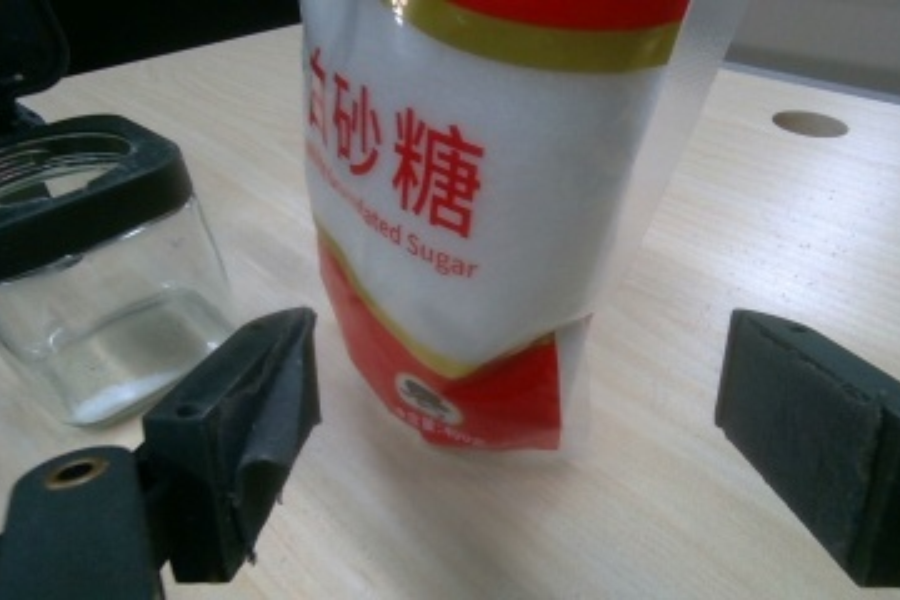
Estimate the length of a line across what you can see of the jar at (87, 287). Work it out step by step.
True size ≈ 10.5 cm
Opposite edges: (28, 130), (133, 408)
Size in the image = √((133 - 28)² + (408 - 130)²) = 297 px
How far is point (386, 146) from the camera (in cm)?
11.4
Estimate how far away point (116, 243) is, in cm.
16.5
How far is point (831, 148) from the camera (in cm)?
35.7
